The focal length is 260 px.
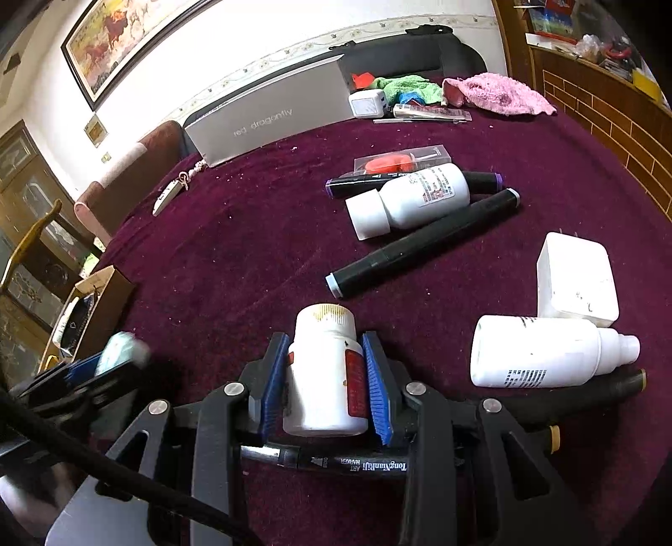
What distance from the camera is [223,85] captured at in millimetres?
1230

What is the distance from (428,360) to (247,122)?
1.301ft

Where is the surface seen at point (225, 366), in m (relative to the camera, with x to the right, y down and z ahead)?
(-0.060, 0.056, 0.145)

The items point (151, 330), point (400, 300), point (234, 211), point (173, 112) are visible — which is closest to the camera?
point (400, 300)

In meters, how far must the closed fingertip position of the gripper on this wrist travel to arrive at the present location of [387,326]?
0.033

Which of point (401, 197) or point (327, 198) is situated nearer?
point (401, 197)

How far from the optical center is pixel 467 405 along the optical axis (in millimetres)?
68

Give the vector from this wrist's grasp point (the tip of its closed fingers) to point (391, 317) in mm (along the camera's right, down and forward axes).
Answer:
(34, -15, 0)

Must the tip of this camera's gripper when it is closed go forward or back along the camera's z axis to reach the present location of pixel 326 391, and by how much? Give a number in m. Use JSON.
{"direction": "back", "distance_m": 0.042}

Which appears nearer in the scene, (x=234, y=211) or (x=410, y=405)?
(x=410, y=405)

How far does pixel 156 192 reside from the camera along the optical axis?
0.467 meters

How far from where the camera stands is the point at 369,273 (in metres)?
0.139

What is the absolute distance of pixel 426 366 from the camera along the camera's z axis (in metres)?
0.107

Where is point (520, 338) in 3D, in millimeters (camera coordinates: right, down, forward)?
(72, 23, 72)

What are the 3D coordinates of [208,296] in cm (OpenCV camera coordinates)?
(-9.1, 1.6, 19.2)

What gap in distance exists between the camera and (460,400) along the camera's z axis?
0.090m

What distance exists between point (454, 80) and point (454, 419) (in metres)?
0.359

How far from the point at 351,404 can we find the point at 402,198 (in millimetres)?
114

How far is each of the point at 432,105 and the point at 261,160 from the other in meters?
0.253

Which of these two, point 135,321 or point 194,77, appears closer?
point 135,321

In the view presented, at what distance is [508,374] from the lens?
0.235 ft

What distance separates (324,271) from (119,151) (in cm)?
252.6

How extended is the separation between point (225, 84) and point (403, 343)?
5.866ft

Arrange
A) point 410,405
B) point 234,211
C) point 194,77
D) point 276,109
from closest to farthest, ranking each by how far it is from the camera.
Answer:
1. point 410,405
2. point 234,211
3. point 276,109
4. point 194,77

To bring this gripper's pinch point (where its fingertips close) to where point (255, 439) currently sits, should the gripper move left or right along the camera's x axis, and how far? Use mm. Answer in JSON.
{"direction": "left", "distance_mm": 21}

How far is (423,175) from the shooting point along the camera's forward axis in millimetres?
142

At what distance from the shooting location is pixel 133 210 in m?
0.469
